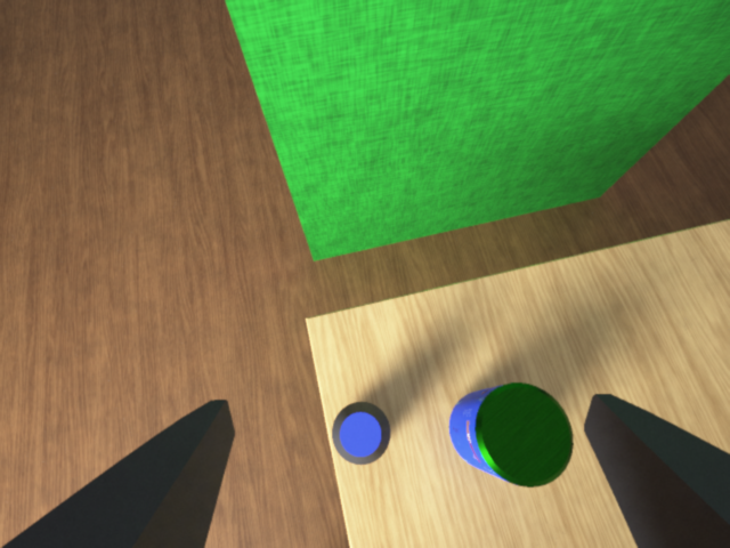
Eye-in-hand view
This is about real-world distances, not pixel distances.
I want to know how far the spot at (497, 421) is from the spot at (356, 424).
4 inches
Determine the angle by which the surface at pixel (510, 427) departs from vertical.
90 degrees
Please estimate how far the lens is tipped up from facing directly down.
20 degrees
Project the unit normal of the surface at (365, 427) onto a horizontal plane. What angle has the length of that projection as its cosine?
90 degrees
